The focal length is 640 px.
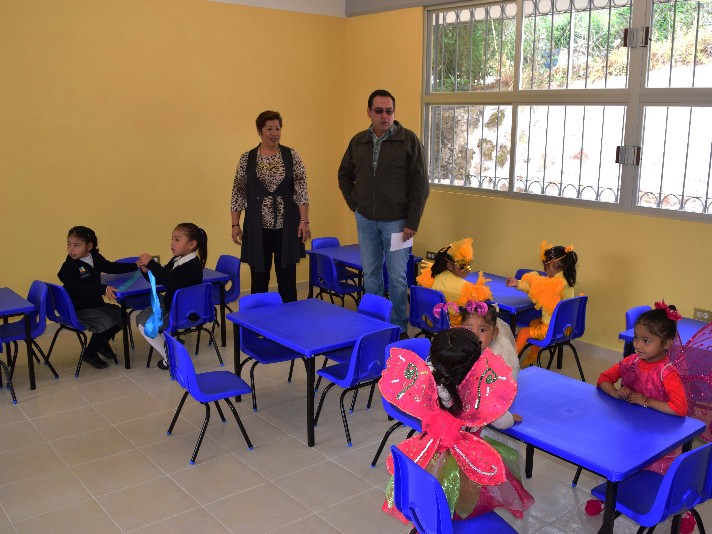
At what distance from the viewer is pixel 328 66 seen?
23.0ft

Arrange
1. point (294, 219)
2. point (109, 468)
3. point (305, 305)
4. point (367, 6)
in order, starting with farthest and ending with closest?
point (367, 6) > point (294, 219) > point (305, 305) > point (109, 468)

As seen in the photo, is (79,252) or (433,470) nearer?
(433,470)

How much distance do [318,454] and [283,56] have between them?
4479mm

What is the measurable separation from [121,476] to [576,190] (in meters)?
4.00

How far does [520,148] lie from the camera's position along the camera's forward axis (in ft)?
18.6

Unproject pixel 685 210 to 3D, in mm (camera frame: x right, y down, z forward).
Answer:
(2449, -420, 4630)

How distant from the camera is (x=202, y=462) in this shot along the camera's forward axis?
3528mm

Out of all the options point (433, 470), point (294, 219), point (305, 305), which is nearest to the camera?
point (433, 470)

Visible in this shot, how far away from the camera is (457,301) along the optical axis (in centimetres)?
446

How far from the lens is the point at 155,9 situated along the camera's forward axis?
580cm

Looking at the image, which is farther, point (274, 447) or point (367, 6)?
point (367, 6)

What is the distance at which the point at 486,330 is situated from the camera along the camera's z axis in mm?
2996

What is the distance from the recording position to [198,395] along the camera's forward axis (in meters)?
3.39

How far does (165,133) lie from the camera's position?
19.8 ft

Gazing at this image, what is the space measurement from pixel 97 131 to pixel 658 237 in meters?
4.74

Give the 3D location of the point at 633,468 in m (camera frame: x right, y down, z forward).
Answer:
(0.96, 0.69, 2.16)

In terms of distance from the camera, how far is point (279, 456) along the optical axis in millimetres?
3590

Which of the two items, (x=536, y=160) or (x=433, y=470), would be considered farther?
(x=536, y=160)

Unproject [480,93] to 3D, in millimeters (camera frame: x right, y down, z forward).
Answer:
(1153, -1608, 5860)

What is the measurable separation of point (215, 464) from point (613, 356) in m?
3.27

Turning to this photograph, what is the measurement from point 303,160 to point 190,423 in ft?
12.1

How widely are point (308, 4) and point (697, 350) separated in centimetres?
535
